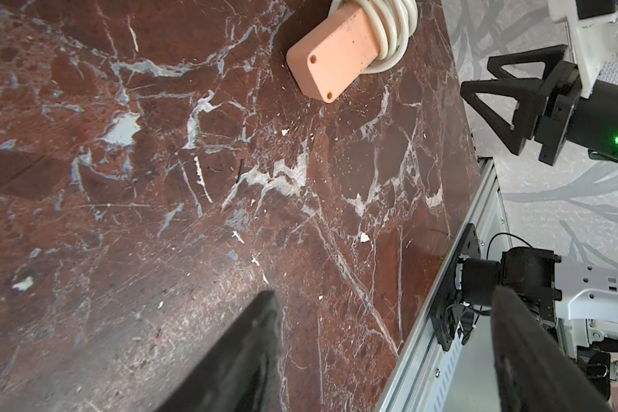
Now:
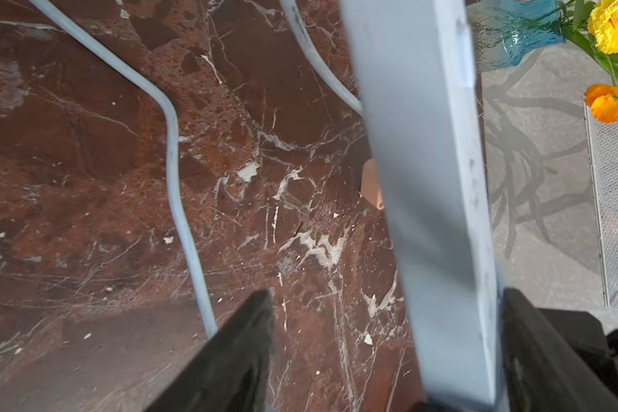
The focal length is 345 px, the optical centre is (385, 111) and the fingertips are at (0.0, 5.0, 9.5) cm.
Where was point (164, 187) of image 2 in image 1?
out of view
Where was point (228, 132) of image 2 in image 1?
[51, 85]
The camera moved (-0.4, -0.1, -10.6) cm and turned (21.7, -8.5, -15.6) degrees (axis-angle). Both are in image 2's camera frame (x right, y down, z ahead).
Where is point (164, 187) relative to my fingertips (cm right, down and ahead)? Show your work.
Match in image 1: out of view, so can't triangulate
Estimated depth ≈ 26.2 cm
Right of the camera ≈ -16.8 cm
Down from the camera ≈ 5.4 cm
From the fingertips = (right, down, depth) − fingertips = (-16.8, 5.4, 26.2) − (0.0, 5.0, 9.5) = (-16.8, 0.4, 16.7) cm
Between the fingers? no
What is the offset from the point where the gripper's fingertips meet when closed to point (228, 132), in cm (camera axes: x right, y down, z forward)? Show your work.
Match in image 1: (51, 85)
Lens distortion: small
Corrected for the turn = (51, 85) rotated by (-21.7, 8.5, 15.6) degrees = (138, 138)
Disparity in x = 138 − 228 = -90 px
Pixels from centre = 138 − 385 = -247 px
Depth = (focal length × move right − pixels from centre × move ahead) / disparity = (345 × (-0.4) − (-247) × (-10.6)) / (-90) = (-138 − 2618.2) / (-90) = -2756.2 / (-90) = 30.6 cm
Right of the camera ≈ -14.0 cm
Down from the camera ≈ 1.7 cm
From the fingertips = (right, down, depth) − fingertips = (-14.0, 1.7, 30.6) − (0.0, 5.0, 9.5) = (-14.0, -3.3, 21.1) cm
Between the fingers? no
